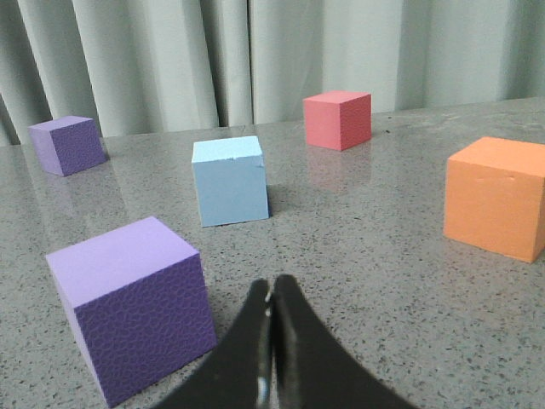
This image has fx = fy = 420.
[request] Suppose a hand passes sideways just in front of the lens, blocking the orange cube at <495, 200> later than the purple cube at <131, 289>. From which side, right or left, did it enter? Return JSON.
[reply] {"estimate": "left"}
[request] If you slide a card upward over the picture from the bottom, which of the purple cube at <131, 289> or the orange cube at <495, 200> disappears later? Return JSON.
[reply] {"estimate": "the orange cube"}
